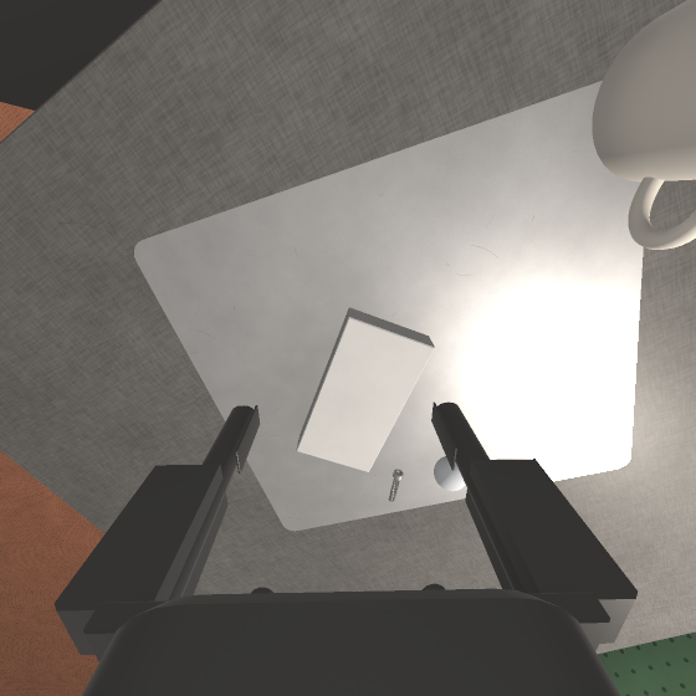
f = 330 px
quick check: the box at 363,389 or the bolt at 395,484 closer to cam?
box

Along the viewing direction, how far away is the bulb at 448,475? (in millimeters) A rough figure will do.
285

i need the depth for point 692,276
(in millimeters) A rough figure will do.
236

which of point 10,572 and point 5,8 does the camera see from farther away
point 10,572

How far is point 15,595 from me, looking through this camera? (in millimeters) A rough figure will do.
1512

